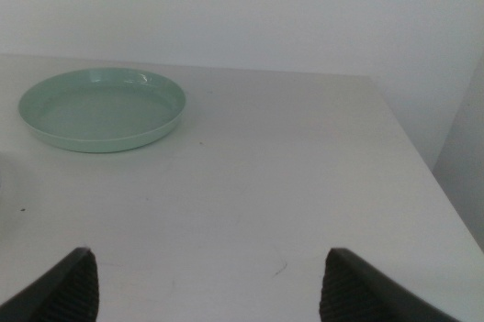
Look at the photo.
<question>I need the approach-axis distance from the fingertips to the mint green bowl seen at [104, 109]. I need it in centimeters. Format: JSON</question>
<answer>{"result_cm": 37.9}</answer>
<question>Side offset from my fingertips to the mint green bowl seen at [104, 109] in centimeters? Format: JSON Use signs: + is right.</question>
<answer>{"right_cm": -11.0}</answer>
